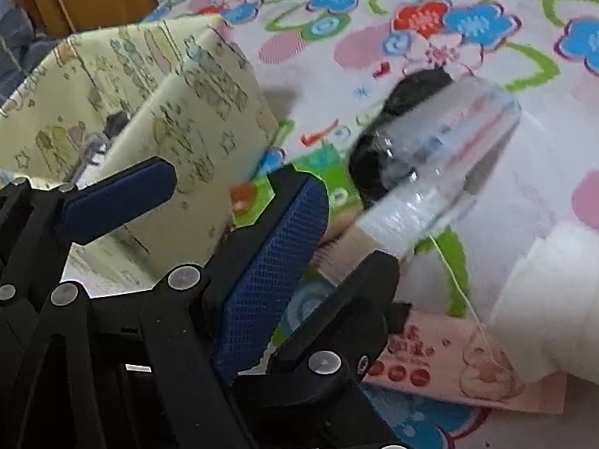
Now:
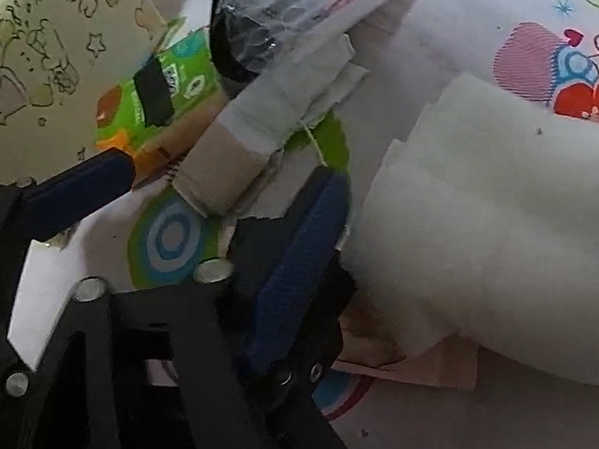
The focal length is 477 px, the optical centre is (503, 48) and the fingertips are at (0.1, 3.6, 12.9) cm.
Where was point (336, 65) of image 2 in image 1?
[454, 193]
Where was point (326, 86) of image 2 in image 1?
[446, 207]
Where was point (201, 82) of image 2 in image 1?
[344, 195]
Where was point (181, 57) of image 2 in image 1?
[315, 167]
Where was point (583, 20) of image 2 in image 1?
out of view
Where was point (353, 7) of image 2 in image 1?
[473, 153]
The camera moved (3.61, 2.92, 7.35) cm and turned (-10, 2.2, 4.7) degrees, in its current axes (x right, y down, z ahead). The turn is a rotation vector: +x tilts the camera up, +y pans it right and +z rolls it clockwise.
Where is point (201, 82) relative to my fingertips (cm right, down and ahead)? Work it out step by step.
Same point in image 1: (344, 195)
Lens distortion: too large to triangulate
Depth by eye: about 16.7 cm
Right of the camera: about -12.4 cm
Down from the camera: about 1.4 cm
From the fingertips = (right, down, depth) - fingertips = (-12.4, 1.4, 16.7) - (0.1, 3.6, 12.9) = (-12.5, -2.2, 3.8) cm
Would the fingertips close on that exact spot? no
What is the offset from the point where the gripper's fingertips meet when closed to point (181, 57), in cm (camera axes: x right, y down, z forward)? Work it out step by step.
Same point in image 1: (315, 167)
Lens distortion: too large to triangulate
Depth by eye: about 18.4 cm
Right of the camera: about -14.9 cm
Down from the camera: about 0.4 cm
From the fingertips = (right, down, depth) - fingertips = (-14.9, 0.4, 18.4) - (0.1, 3.6, 12.9) = (-15.0, -3.2, 5.5) cm
Would the fingertips close on that exact spot? no
